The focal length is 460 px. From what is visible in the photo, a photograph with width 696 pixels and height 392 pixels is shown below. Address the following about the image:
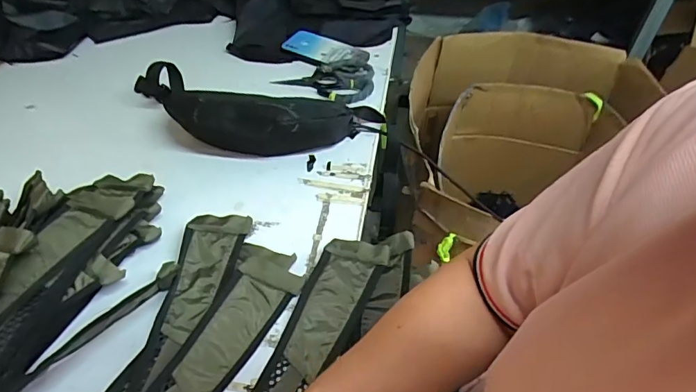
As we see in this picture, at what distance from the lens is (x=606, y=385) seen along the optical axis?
0.23 metres

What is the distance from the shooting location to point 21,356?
44.6cm

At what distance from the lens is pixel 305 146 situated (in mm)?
697

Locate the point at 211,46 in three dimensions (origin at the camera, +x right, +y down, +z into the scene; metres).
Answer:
(-0.262, -0.284, 0.884)

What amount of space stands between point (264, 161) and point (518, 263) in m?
0.45

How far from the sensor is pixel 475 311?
37.7cm

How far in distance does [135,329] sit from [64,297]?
0.08 meters

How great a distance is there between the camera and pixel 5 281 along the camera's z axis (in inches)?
18.27

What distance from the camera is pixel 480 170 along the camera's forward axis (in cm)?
144.7

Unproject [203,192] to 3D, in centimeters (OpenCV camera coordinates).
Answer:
(-20.1, -0.5, 63.1)

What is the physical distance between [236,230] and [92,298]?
0.599ft

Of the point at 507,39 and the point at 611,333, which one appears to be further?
the point at 507,39

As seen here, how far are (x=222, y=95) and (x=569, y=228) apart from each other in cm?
58.2

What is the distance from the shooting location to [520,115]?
1.30m

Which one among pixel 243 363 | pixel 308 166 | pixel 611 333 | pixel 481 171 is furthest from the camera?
pixel 481 171

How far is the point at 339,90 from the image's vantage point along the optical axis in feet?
2.63

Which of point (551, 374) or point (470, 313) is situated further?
point (470, 313)

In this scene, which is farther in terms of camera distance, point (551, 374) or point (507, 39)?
point (507, 39)

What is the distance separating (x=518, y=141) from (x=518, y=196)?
196 mm

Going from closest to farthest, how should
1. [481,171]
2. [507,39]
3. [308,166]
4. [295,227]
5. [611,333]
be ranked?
[611,333] < [295,227] < [308,166] < [507,39] < [481,171]

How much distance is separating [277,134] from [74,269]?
31.2 cm

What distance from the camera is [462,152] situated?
1418 millimetres

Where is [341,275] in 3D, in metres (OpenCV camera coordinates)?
(-0.009, 0.094, 0.549)
